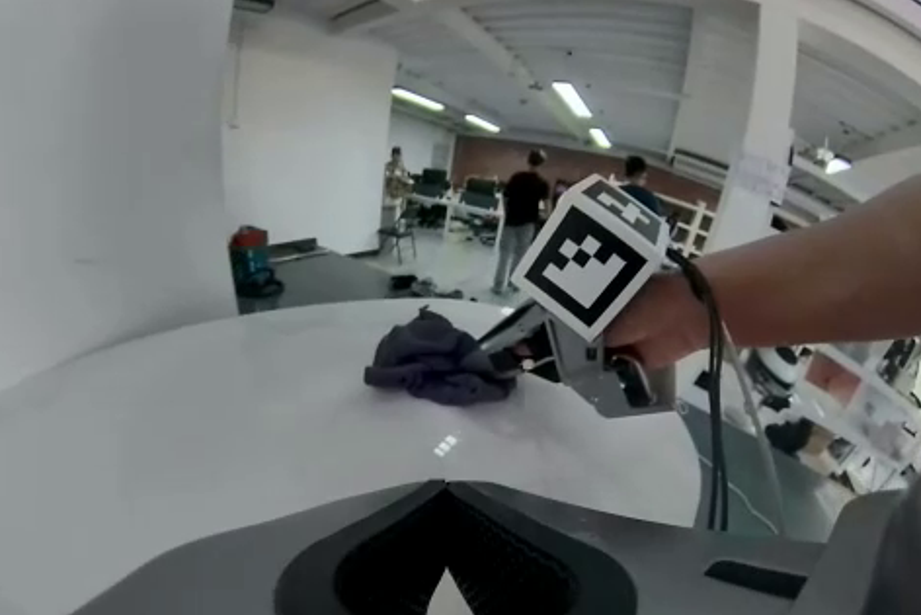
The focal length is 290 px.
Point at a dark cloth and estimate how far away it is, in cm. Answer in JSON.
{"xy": [428, 358], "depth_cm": 26.7}
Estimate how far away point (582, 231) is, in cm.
15.1
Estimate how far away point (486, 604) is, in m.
0.078
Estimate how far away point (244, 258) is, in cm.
194.1
